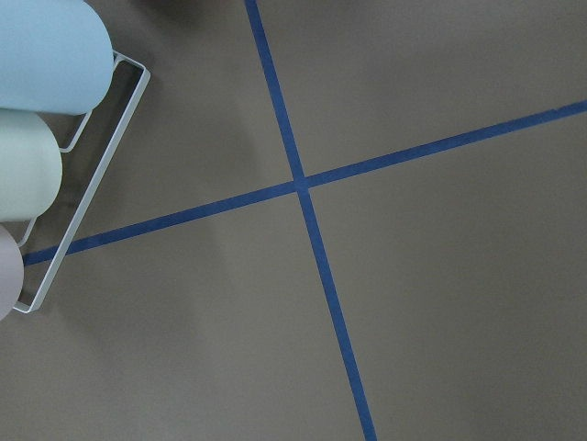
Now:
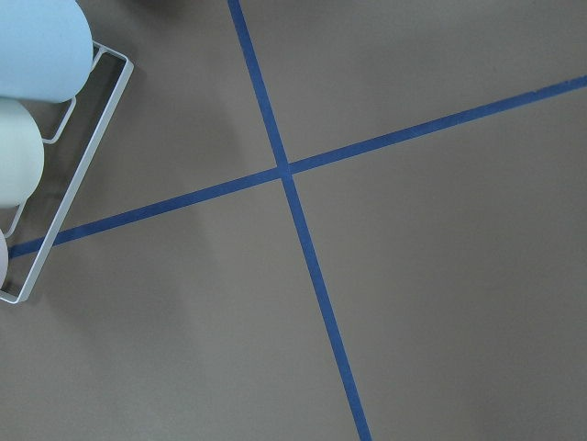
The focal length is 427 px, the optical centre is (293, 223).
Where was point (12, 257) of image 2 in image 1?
[26, 265]
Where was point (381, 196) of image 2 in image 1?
[396, 211]
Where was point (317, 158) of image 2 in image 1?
[334, 172]
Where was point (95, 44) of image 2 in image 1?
[114, 53]
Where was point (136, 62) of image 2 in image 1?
[153, 71]
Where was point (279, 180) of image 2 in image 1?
[295, 194]
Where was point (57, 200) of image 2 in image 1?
[71, 209]
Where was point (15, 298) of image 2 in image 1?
[27, 307]
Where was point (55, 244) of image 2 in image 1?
[68, 253]
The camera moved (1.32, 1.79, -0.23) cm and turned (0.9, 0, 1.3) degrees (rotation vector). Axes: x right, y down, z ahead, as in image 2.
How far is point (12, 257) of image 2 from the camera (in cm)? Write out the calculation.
In image 1: (26, 265)
Lens distortion: small
Corrected for the turn = (26, 265) rotated by (-0.9, 0, -1.3) degrees = (27, 278)
Shift in y = 278 − 257 = 21 px
Pixels from centre = 278 − 223 = 55 px
Depth = (focal length × move down − pixels from centre × move ahead) / shift = (427 × 1.79 − 55 × (-0.23)) / 21 = (764.33 − (-12.65)) / 21 = 776.98 / 21 = 37.0 cm
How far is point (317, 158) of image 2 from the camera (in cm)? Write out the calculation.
In image 1: (334, 172)
Lens distortion: small
Corrected for the turn = (334, 172) rotated by (-0.9, 0, -1.3) degrees = (333, 178)
Shift in y = 178 − 158 = 20 px
Pixels from centre = 178 − 223 = -45 px
Depth = (focal length × move down − pixels from centre × move ahead) / shift = (427 × 1.79 − (-45) × (-0.23)) / 20 = (764.33 − 10.35) / 20 = 753.98 / 20 = 37.7 cm
